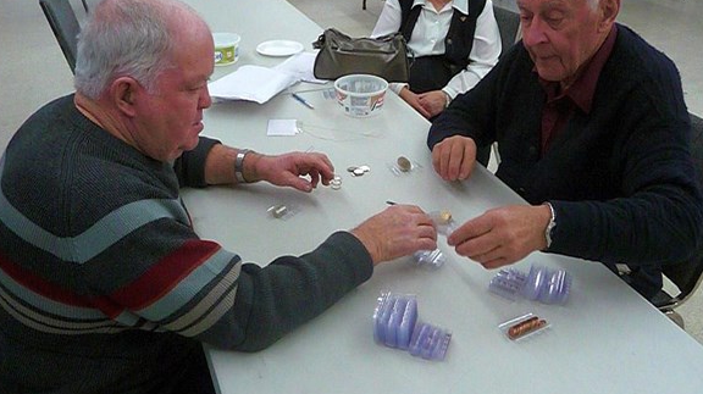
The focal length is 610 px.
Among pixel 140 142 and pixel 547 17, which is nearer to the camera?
pixel 140 142

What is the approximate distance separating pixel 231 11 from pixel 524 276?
1993 mm

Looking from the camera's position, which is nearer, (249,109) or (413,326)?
(413,326)

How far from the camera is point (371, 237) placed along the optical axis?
1.06 meters

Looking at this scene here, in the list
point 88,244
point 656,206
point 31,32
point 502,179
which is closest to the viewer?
point 88,244

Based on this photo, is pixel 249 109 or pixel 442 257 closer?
pixel 442 257

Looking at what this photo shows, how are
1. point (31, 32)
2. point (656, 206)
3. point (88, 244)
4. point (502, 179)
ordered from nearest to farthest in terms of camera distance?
point (88, 244), point (656, 206), point (502, 179), point (31, 32)

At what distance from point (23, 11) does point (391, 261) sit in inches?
202

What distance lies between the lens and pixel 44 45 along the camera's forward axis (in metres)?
4.30

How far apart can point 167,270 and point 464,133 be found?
0.86 metres

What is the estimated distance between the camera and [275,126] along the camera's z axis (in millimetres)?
1639

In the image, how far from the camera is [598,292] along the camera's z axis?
103 cm

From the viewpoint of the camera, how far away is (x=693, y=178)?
1.07m

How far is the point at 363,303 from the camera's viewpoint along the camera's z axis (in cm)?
100

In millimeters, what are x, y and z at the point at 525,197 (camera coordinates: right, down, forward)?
(410, 0, 1433)

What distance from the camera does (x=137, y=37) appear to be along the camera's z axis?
0.87 m

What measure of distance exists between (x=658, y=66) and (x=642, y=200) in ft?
1.01

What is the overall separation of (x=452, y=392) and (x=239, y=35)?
1.82 m

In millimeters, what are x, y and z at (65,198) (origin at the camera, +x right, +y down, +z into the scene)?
(-386, 2, 831)

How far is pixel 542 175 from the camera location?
4.42ft

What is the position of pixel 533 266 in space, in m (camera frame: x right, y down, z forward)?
(0.32, 0.12, 1.07)

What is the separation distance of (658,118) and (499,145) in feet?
1.43

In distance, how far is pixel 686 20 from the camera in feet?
16.8
